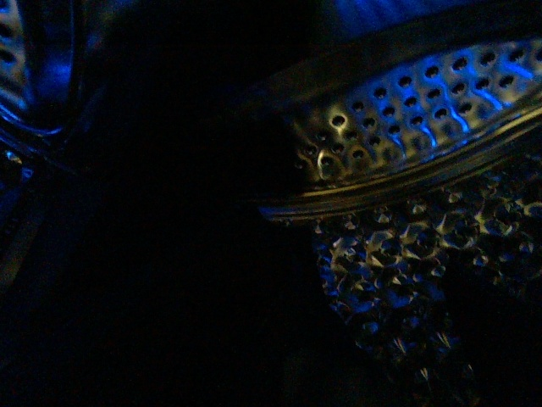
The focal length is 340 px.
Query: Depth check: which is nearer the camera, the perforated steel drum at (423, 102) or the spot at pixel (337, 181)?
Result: perforated steel drum at (423, 102)
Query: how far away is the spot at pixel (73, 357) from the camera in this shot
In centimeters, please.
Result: 6.3
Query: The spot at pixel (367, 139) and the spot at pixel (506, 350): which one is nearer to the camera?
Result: spot at pixel (506, 350)
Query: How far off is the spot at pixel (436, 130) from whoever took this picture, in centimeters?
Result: 30.7
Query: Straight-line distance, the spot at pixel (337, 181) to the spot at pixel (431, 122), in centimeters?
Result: 10.2
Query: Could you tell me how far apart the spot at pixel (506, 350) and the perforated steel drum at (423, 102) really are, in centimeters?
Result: 26.9
